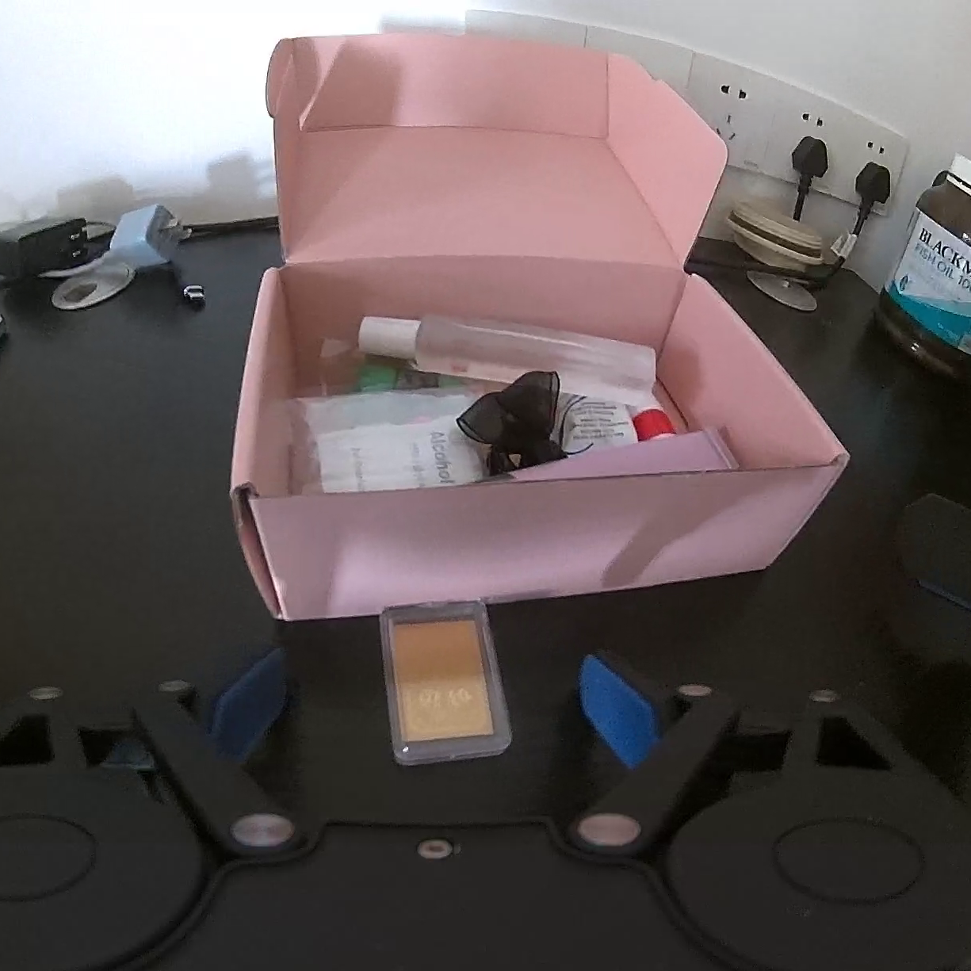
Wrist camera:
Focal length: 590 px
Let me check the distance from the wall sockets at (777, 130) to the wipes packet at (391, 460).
18 inches
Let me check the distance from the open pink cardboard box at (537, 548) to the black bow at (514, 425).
2 inches
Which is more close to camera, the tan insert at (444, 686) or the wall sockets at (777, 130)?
the tan insert
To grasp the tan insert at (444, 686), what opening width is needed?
1 inch
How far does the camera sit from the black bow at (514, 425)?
7 inches
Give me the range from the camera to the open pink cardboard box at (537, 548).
6 inches
